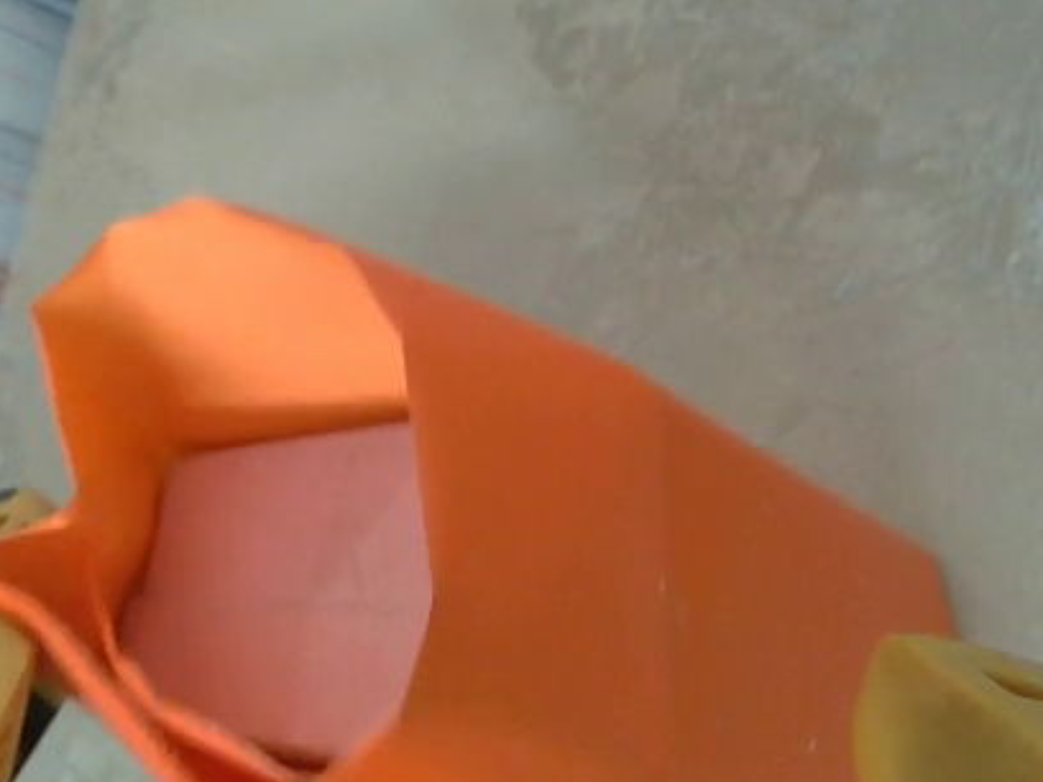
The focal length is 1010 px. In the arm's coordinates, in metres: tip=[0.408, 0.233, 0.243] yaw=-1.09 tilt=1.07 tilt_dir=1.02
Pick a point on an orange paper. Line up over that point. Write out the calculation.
Orange paper: pixel (658, 612)
Spot straight below the gripper: (1022, 708)
Offset right in the picture ≈ -0.014 m
Offset up in the picture ≈ 0.013 m
Picture right, in the arm's axes = (cos(yaw), sin(yaw)) = (cos(-1.09), sin(-1.09)) = (0.462, -0.887)
Picture up, in the arm's axes = (-sin(yaw), cos(yaw)) = (0.887, 0.462)
Move = offset right * picture right + offset up * picture up = -0.014 * (0.462, -0.887) + 0.013 * (0.887, 0.462) = (0.005, 0.018) m
Target = tip + move = (0.408, 0.233) + (0.005, 0.018) = (0.413, 0.251) m
Length of the move = sqrt(0.005^2 + 0.018^2) = 0.019 m
Lined up before moving (within 0.02 m)? 0.019 < 0.02, so yes
